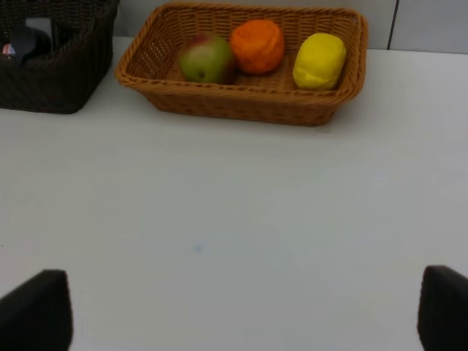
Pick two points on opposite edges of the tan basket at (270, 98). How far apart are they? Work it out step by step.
True size ~ 29.7 cm
Opposite edges: (121, 58), (364, 68)
Apparent size = sqrt((364 - 121)**2 + (68 - 58)**2) = 243 px
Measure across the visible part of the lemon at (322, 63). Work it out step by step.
True size ~ 5.6 cm
Opposite edges: (298, 55), (341, 70)
Apparent size = sqrt((341 - 298)**2 + (70 - 55)**2) = 46 px
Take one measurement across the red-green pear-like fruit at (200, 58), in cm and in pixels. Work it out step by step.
True size ~ 7.1 cm
Opposite edges: (179, 58), (235, 58)
Apparent size = 235 - 179 = 56 px
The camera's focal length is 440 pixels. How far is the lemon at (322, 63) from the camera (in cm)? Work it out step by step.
Depth = focal length * true size / apparent size = 440 * 5.6 / 46 = 53.6 cm
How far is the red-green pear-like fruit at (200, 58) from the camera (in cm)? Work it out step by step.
Depth = focal length * true size / apparent size = 440 * 7.1 / 56 = 55.8 cm
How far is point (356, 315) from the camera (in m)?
0.38
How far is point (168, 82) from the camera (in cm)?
51.6
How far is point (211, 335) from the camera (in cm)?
38.2
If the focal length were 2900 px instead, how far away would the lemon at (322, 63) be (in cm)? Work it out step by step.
Depth = focal length * true size / apparent size = 2900 * 5.6 / 46 = 353.0 cm
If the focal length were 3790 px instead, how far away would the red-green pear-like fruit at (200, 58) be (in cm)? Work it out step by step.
Depth = focal length * true size / apparent size = 3790 * 7.1 / 56 = 480.5 cm
